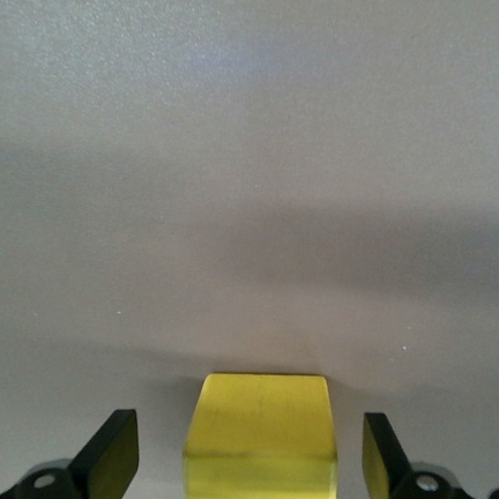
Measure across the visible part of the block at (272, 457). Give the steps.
Real size: about 4.8 cm
Opposite edges: (183, 457), (336, 457)
Size in pixels = 336 - 183 = 153 px
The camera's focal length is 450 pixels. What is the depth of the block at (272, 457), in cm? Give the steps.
Distance = focal length * real size / size in pixels = 450 * 4.8 / 153 = 14.1 cm
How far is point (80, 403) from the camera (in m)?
0.193
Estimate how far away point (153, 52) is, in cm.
15.1
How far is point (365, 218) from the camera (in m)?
0.165
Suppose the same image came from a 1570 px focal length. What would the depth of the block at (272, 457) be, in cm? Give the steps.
Distance = focal length * real size / size in pixels = 1570 * 4.8 / 153 = 49.3 cm
